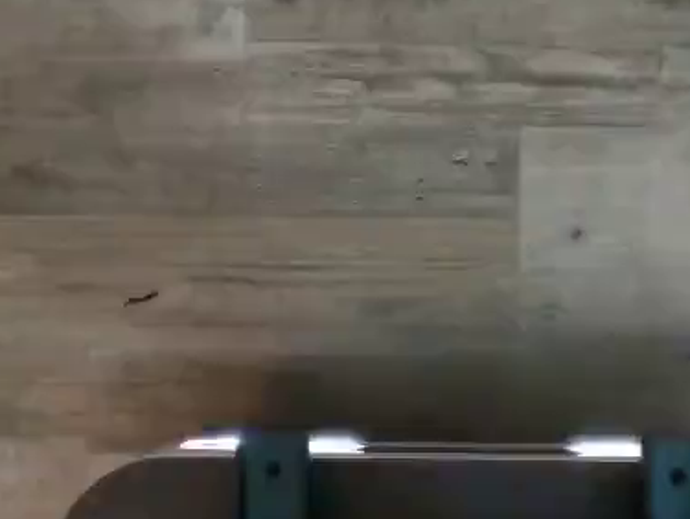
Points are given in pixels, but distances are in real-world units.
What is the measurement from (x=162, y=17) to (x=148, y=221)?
18.4 cm

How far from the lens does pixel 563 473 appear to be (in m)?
0.652

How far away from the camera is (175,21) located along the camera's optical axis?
101.5 cm

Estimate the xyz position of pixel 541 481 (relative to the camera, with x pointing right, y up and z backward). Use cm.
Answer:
(11.7, -13.2, -65.3)

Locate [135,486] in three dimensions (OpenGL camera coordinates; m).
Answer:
(-0.125, -0.136, -0.666)

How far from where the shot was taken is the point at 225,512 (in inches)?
25.86

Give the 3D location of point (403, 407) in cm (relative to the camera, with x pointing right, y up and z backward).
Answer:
(5.3, -13.3, -99.1)

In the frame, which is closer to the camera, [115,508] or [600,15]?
[115,508]

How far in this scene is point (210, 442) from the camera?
70.5cm

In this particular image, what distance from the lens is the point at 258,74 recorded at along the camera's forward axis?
3.311 feet

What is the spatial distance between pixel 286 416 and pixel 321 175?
22.0 centimetres

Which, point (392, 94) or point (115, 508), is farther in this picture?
point (392, 94)

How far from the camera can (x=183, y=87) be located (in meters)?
1.014

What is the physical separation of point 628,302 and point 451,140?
214 mm

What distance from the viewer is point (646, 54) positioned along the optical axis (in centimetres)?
98.5

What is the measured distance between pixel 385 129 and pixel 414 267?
12.7 cm

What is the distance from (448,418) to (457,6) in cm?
37.0

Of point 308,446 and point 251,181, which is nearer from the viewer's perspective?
point 308,446

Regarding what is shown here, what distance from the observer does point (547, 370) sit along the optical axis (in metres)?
0.983

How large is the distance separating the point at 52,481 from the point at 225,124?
0.357 metres

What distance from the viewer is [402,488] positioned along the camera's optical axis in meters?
0.659
